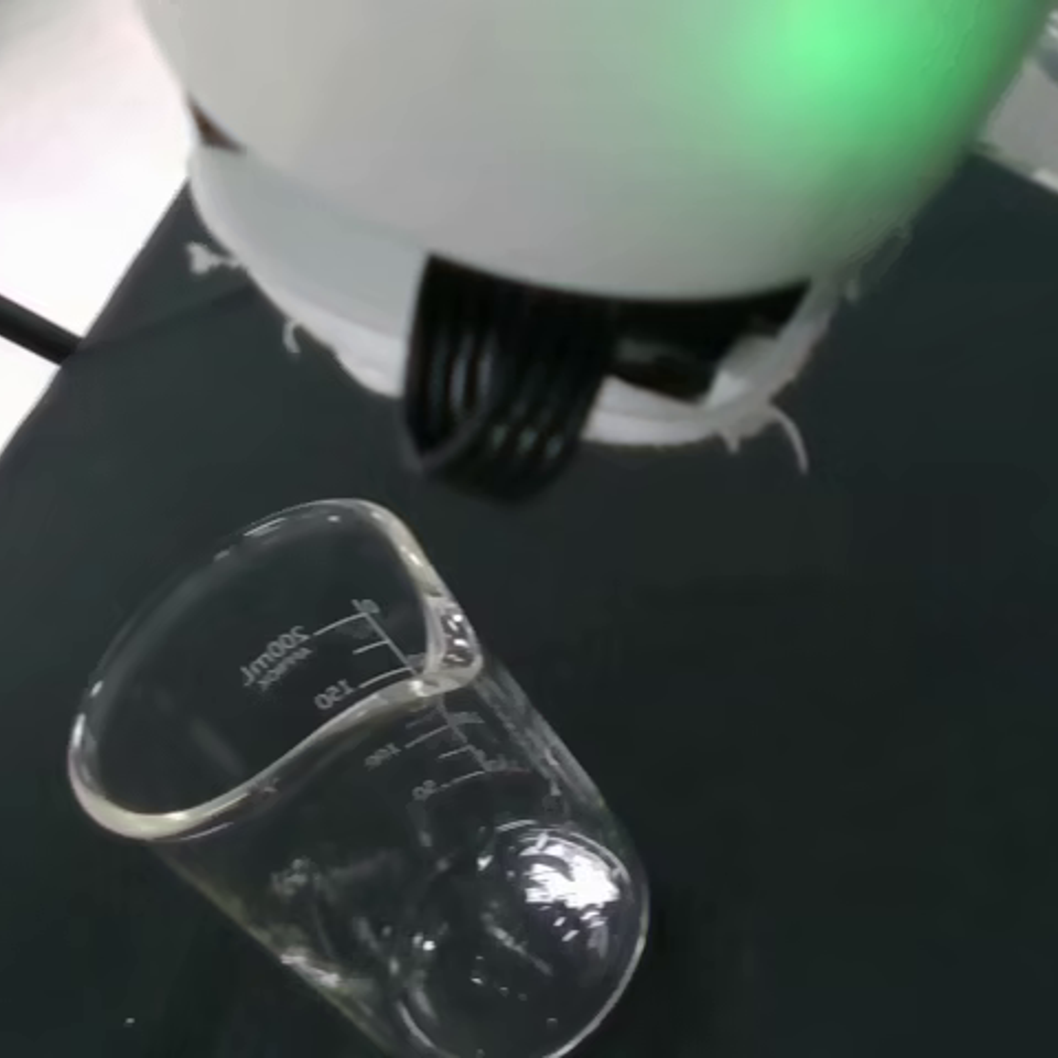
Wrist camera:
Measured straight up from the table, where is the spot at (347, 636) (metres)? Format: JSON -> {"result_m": 0.066}
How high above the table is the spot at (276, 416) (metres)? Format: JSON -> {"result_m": 0.000}
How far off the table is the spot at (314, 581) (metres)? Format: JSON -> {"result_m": 0.082}
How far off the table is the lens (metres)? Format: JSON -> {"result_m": 0.218}
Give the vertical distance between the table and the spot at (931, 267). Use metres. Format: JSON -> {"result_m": 0.000}
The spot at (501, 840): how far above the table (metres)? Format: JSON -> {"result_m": 0.049}
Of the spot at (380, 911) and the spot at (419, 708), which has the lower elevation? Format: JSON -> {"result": "spot at (380, 911)"}
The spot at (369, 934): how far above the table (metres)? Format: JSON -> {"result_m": 0.055}
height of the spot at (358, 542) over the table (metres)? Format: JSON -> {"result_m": 0.091}
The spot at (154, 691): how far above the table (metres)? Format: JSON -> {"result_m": 0.085}
